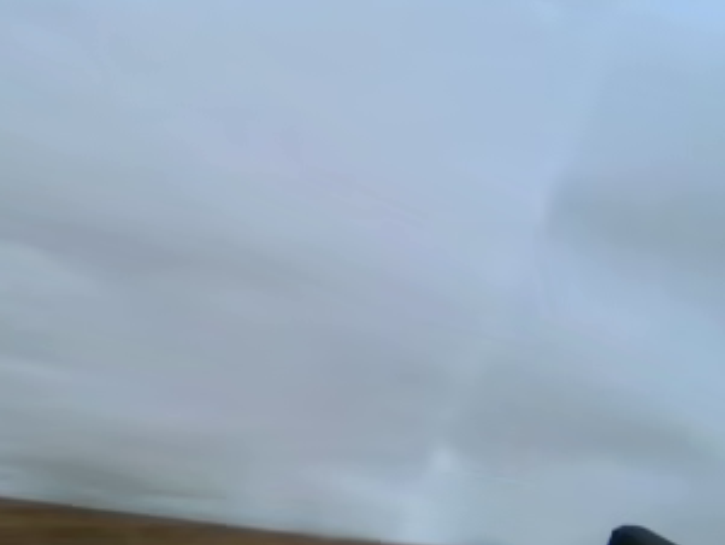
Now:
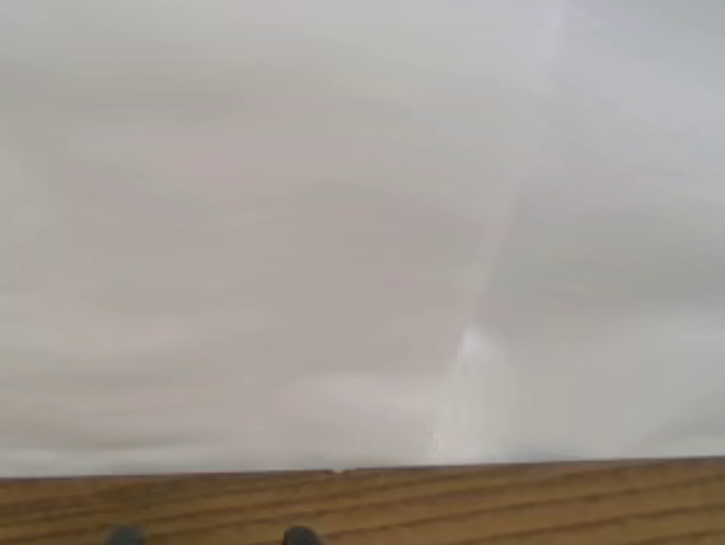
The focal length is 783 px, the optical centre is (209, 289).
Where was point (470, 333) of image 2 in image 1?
[440, 453]
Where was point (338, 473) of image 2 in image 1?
[325, 540]
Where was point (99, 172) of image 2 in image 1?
[180, 309]
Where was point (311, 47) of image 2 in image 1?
[345, 250]
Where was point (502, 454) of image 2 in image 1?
[456, 544]
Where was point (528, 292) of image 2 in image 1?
[488, 431]
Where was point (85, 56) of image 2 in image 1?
[184, 236]
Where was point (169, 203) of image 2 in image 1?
[227, 335]
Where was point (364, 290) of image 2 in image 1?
[362, 412]
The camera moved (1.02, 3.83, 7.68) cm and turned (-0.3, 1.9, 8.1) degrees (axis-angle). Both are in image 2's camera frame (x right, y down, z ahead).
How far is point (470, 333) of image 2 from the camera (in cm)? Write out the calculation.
Match in image 1: (440, 453)
Lens distortion: small
Without the rotation = (440, 453) rotated by (0.3, -1.9, -8.1) degrees = (432, 415)
Shift in y = 415 − 333 = 82 px
Pixels from centre = 415 − 289 = 126 px
Depth = (focal length × move down − pixels from centre × move ahead) / shift = (783 × 3.83 − 126 × 7.68) / 82 = (2998.89 − 967.68) / 82 = 2031.21 / 82 = 24.8 cm
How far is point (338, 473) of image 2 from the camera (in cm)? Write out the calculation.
Match in image 1: (325, 540)
Lens distortion: small
Without the rotation = (325, 540) rotated by (0.3, -1.9, -8.1) degrees = (332, 517)
Shift in y = 517 − 473 = 44 px
Pixels from centre = 517 − 289 = 228 px
Depth = (focal length × move down − pixels from centre × move ahead) / shift = (783 × 3.83 − 228 × 7.68) / 44 = (2998.89 − 1751.04) / 44 = 1247.85 / 44 = 28.4 cm
